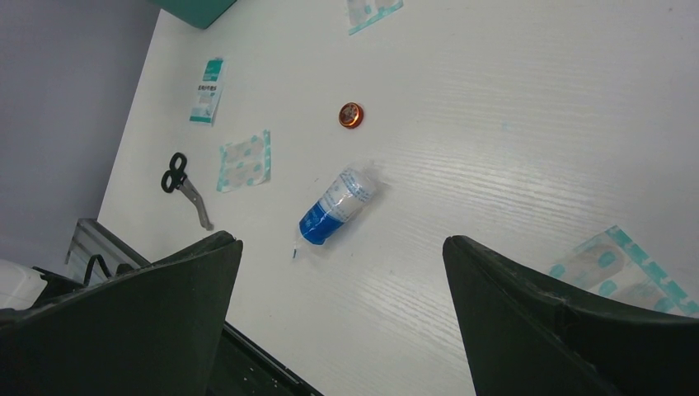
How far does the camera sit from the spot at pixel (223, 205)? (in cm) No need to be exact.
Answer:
45
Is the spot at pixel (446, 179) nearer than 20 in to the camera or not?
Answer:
Yes
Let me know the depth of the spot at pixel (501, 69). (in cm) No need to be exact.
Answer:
29
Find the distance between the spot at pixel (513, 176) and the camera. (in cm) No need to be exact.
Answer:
28
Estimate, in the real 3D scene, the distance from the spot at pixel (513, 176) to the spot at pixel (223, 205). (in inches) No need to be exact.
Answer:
13
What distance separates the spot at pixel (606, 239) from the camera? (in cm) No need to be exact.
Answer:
24
